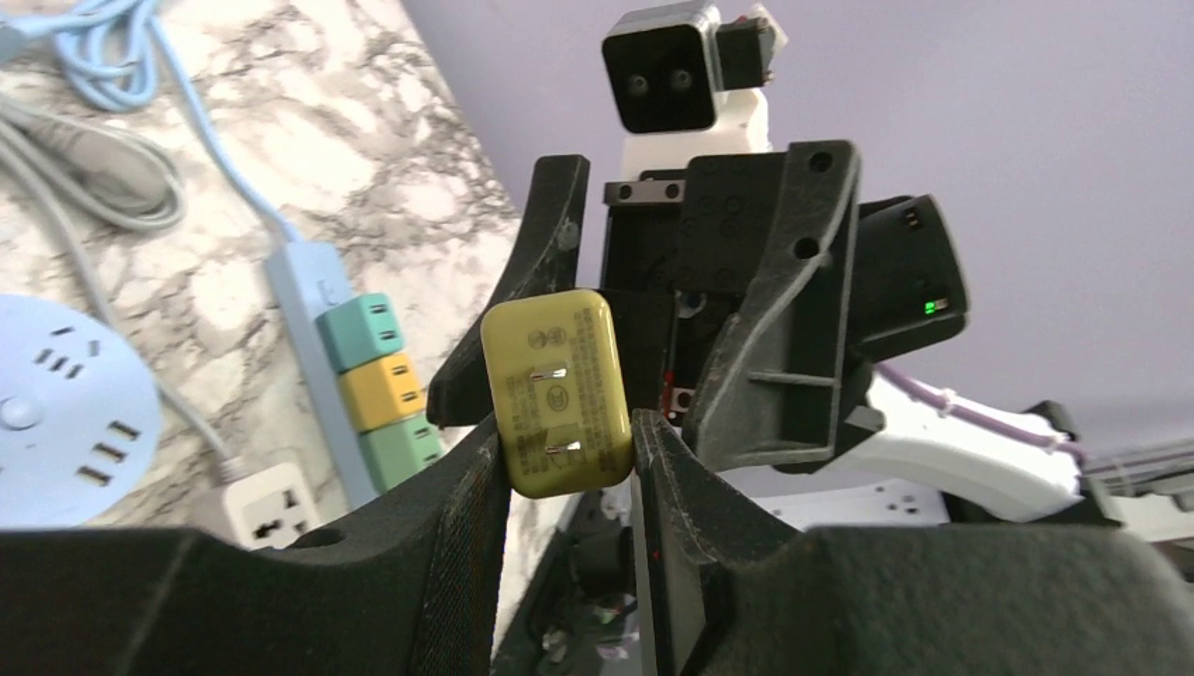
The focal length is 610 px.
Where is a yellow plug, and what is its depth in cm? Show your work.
Position in the image: (549, 344)
Endpoints: (541, 295), (574, 492)
Size in the image = sqrt((574 - 541)^2 + (492 - 295)^2) = 200 px
Actual size: about 4.0 cm
Distance = focal length * actual size / size in the image = 610 * 4.0 / 200 = 12.2 cm
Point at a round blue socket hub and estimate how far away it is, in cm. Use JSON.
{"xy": [80, 414], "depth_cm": 27.5}
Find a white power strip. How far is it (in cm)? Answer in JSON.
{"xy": [259, 510], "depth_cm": 32.9}
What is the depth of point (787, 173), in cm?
19.7
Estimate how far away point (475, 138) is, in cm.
70.9
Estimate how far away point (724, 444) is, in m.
0.150
